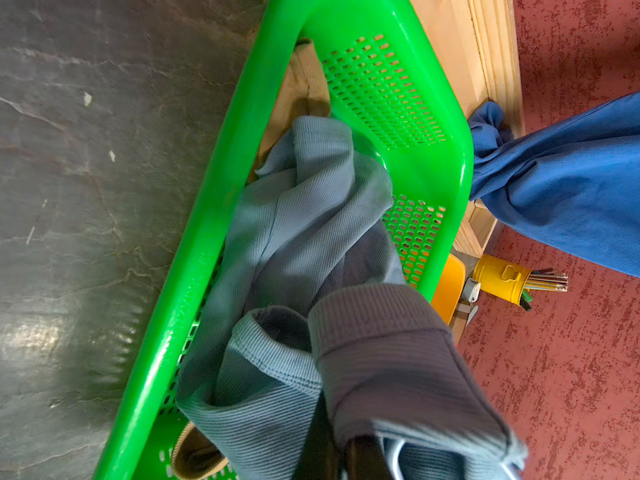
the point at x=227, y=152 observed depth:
0.118m
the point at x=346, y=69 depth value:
0.206m
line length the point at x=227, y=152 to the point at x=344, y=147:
0.117m
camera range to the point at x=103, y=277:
0.189m
